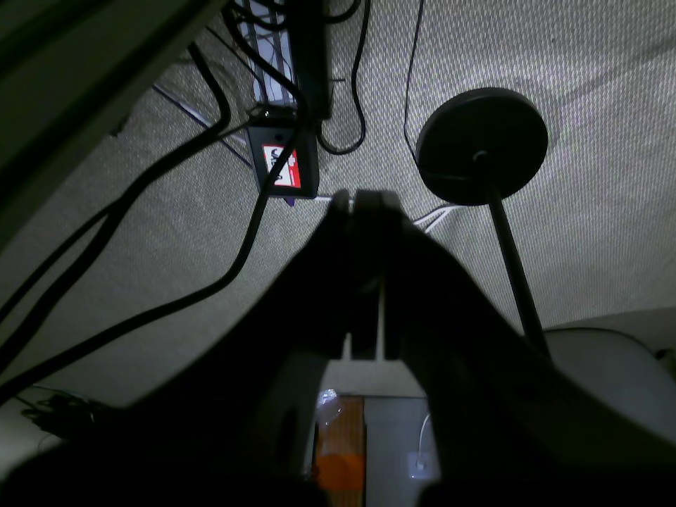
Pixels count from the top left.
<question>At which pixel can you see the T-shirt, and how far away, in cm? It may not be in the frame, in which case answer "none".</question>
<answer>none</answer>
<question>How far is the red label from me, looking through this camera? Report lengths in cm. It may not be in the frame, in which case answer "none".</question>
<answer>61.6 cm</answer>
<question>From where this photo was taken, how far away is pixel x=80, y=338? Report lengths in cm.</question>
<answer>128.3 cm</answer>
